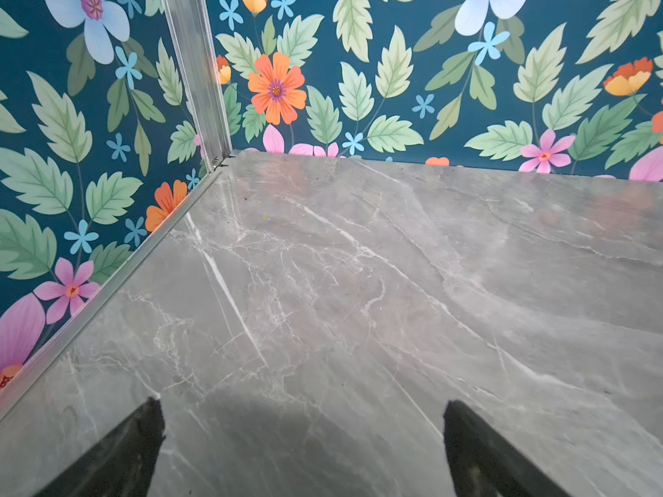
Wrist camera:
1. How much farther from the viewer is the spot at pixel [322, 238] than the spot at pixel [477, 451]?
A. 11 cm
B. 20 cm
B
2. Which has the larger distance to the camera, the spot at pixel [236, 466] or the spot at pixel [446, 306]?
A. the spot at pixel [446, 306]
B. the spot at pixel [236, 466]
A
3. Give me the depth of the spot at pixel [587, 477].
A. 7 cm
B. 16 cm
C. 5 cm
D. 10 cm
B
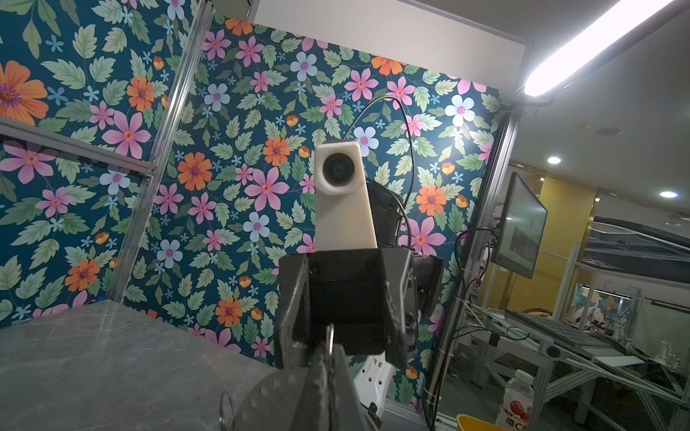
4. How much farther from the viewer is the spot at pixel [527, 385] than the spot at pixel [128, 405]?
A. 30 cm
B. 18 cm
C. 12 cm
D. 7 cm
A
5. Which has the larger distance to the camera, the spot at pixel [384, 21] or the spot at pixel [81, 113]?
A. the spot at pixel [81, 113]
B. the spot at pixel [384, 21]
B
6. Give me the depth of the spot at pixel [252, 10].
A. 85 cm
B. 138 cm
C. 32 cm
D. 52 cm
A
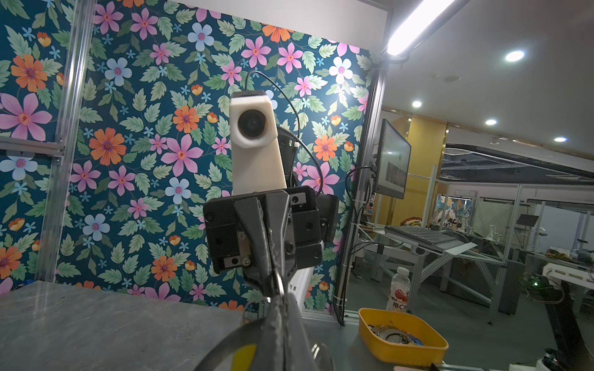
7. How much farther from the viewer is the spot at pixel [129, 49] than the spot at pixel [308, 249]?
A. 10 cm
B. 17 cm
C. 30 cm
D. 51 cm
D
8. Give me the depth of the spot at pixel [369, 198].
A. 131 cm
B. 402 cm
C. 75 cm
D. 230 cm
C
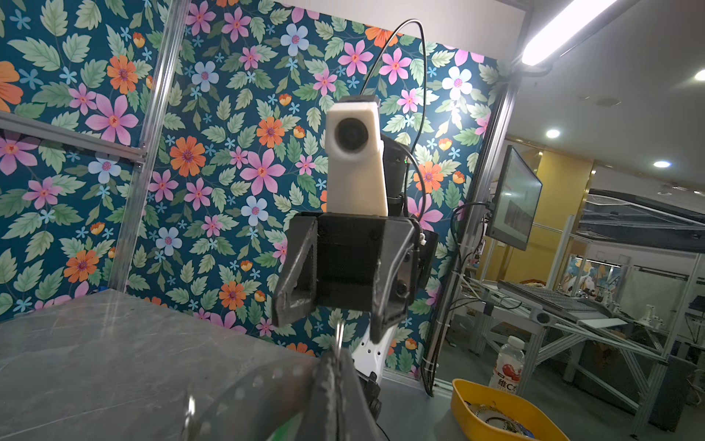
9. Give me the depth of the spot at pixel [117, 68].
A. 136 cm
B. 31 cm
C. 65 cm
C
